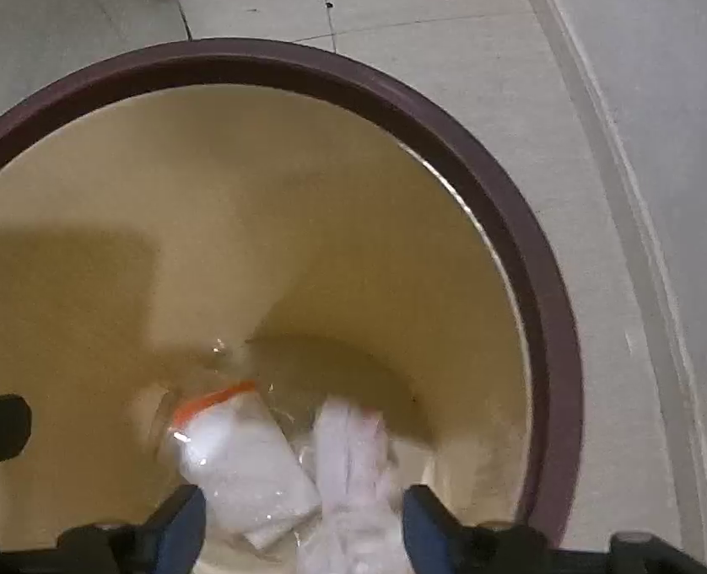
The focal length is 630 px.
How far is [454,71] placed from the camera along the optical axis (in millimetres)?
849

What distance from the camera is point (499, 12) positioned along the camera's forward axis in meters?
0.883

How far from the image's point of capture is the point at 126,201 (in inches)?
10.35

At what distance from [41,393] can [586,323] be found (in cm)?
60.3

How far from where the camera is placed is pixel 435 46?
2.849 ft

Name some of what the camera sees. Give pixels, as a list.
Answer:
- crumpled white paper (351, 451)
- orange strip (212, 399)

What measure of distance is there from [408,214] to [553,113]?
2.153 ft

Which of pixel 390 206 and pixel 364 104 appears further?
pixel 390 206

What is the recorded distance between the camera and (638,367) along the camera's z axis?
2.218ft

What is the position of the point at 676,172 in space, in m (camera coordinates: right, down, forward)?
(0.330, -0.122, 0.576)

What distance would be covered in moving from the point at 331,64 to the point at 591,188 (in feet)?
2.083

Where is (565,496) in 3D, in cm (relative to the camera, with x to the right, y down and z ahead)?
(5.7, 5.4, 15.3)

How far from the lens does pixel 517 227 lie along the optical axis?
0.183 meters

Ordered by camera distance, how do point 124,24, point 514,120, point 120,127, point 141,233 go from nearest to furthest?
1. point 120,127
2. point 141,233
3. point 124,24
4. point 514,120

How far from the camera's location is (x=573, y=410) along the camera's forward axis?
6.34 inches

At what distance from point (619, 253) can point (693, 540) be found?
35.2 centimetres

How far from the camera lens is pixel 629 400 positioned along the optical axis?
664 mm

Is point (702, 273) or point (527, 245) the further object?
point (702, 273)
